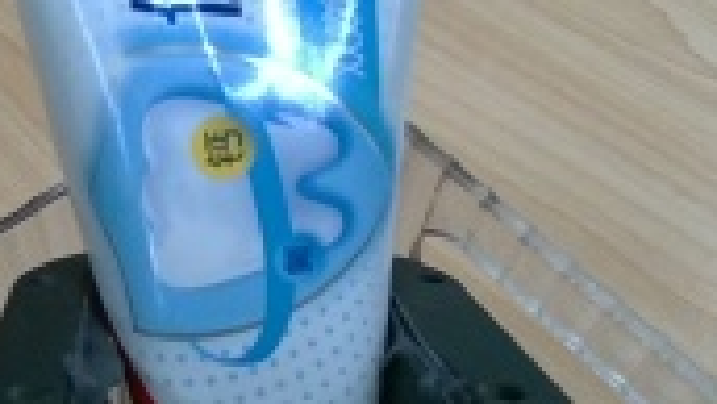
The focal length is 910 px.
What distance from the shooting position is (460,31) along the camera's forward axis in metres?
0.32

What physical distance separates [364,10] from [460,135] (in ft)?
0.67

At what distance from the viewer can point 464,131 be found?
11.27 inches

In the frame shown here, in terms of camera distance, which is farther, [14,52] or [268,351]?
[14,52]

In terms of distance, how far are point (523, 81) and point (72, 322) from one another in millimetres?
239

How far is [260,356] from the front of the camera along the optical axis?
80 mm

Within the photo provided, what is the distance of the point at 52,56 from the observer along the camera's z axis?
77 millimetres

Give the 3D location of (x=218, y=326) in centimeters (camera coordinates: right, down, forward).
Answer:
(-1.2, 1.1, 7.9)

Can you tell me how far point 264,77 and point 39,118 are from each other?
20.8cm

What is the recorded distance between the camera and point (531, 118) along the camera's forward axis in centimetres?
29.3

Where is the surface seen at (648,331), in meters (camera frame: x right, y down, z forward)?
(0.070, 0.033, 0.247)

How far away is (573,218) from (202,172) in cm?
20.3

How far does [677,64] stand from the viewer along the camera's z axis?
31.7cm

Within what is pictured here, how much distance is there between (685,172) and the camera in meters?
0.29

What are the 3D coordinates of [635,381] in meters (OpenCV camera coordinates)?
(0.065, 0.044, 0.237)

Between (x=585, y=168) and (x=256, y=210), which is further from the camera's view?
(x=585, y=168)

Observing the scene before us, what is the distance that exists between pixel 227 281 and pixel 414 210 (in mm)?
186

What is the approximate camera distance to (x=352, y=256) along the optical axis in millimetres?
83

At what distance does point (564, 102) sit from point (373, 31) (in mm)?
226

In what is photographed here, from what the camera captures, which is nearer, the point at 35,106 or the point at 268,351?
the point at 268,351

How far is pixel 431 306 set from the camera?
0.09 metres
